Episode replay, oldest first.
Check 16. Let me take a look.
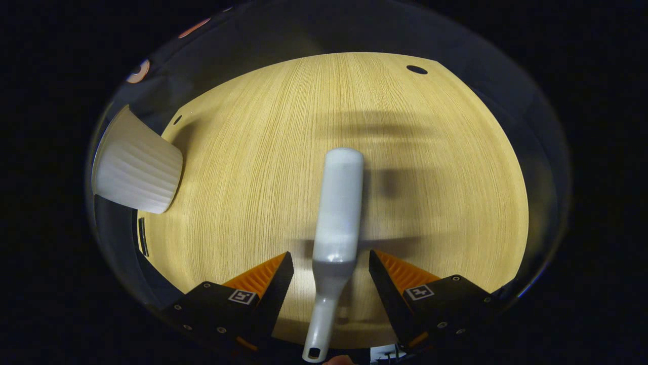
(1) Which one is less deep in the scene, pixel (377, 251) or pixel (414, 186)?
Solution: Pixel (377, 251).
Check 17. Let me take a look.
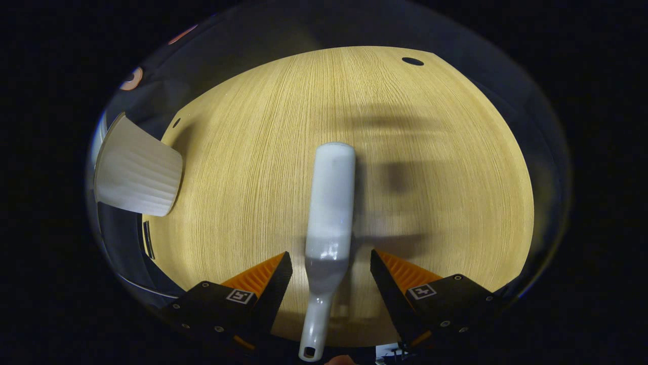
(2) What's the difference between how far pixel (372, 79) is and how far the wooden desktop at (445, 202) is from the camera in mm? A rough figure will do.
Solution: Approximately 75 millimeters.
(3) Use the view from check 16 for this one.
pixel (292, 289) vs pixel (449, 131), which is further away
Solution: Pixel (449, 131).
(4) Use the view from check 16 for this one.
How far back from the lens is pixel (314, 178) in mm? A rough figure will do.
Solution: Approximately 193 millimeters.
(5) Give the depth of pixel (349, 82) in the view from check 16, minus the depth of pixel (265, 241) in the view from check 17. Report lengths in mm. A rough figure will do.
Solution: 73 millimeters.
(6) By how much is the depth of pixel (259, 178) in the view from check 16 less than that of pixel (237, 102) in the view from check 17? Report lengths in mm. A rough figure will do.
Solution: 73 millimeters.
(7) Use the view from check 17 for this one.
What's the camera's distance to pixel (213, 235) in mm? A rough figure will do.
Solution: Approximately 195 millimeters.
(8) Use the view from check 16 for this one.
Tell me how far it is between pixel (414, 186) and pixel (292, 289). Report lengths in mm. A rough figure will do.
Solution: Approximately 199 millimeters.
